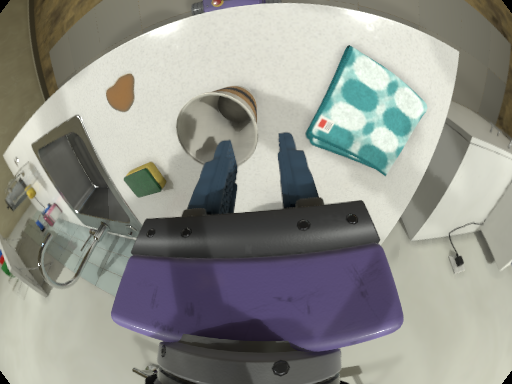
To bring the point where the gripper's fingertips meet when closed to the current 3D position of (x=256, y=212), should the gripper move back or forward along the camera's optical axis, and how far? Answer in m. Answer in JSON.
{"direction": "back", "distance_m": 0.080}

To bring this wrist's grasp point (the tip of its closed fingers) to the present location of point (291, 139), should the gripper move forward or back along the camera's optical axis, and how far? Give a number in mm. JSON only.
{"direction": "back", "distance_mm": 23}

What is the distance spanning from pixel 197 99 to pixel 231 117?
0.375 ft

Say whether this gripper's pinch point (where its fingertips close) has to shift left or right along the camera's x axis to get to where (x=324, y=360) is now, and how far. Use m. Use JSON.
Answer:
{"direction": "right", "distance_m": 0.016}

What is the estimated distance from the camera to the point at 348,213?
62mm

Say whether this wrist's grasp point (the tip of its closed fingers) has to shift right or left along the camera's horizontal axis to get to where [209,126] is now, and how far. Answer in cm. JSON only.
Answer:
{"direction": "left", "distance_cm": 6.5}

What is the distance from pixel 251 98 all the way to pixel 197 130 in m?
0.079

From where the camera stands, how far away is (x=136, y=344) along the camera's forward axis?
351 mm

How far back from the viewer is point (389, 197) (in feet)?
1.150

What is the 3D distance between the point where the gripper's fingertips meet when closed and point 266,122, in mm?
154

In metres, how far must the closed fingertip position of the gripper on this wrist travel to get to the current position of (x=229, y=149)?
0.026

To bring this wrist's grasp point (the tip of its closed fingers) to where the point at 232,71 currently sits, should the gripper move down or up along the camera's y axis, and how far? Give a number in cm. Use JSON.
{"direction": "up", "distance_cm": 14.0}

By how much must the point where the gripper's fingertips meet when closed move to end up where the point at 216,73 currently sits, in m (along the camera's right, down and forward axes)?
(-0.059, -0.141, 0.085)

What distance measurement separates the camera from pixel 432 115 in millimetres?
210

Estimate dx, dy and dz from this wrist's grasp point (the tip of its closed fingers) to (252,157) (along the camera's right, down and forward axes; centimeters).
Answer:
(-0.7, -2.8, 18.1)

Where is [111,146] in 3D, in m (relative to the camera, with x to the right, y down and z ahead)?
(-0.340, -0.107, 0.342)

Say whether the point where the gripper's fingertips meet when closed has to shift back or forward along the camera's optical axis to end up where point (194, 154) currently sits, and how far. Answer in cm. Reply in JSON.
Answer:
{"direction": "forward", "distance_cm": 6.0}

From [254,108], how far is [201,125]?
0.245 feet

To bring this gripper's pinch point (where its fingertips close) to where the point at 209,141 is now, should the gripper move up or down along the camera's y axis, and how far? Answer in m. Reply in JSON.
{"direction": "up", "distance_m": 0.033}

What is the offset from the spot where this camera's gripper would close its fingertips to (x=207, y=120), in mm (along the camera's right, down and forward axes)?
(-68, -66, 92)
